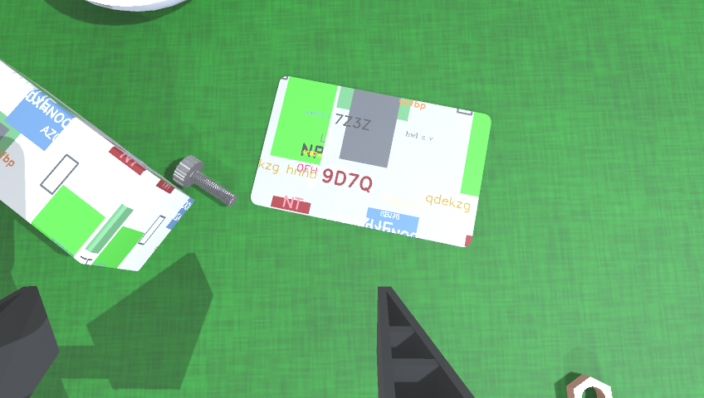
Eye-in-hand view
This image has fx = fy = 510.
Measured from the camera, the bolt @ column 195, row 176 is 0.192 meters away.
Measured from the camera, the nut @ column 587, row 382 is 0.178 meters away.
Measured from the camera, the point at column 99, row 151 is 0.159 meters away.
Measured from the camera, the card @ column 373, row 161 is 0.201 meters away.
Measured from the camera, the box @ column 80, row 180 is 0.157 meters away.
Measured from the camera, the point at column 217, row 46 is 0.211 meters away.
